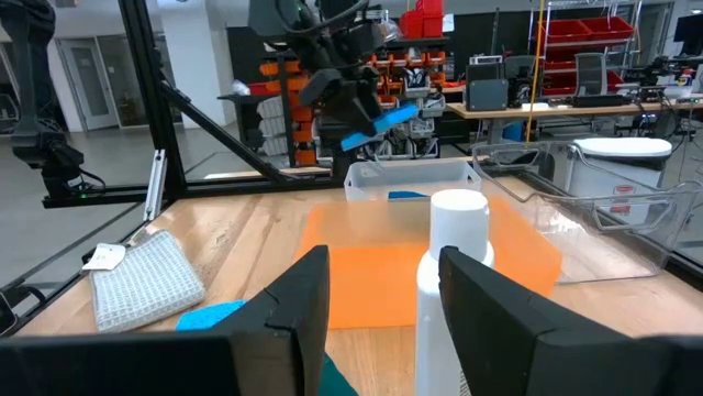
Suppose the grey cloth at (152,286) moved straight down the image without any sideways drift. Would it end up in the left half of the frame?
yes

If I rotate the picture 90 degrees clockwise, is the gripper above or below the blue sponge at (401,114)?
above

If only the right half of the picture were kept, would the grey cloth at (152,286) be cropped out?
yes

